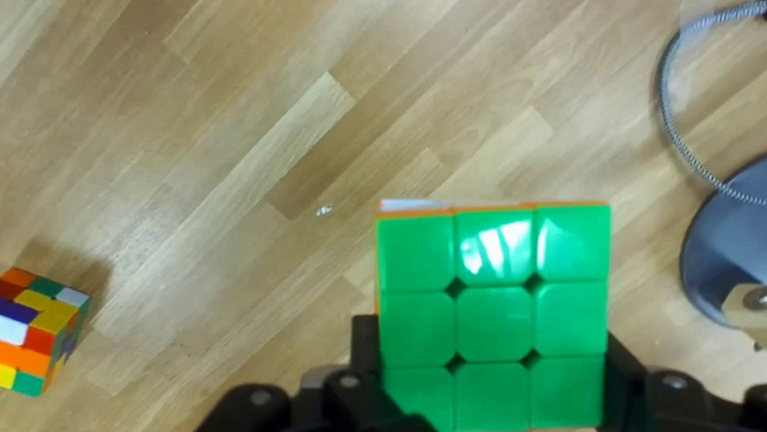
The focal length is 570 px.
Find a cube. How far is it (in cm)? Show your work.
Location: (25, 314)
Edge pixels: (1, 386), (38, 275)
Size in pixels = √((38 − 1)² + (386 − 275)²) = 117 px
Physical size ≈ 7.7 cm
Depth = focal length × physical size ÷ size in pixels = 570 × 7.7 ÷ 117 = 37.5 cm
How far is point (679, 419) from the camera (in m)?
0.104
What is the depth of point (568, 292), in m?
0.140
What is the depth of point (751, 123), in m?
0.377
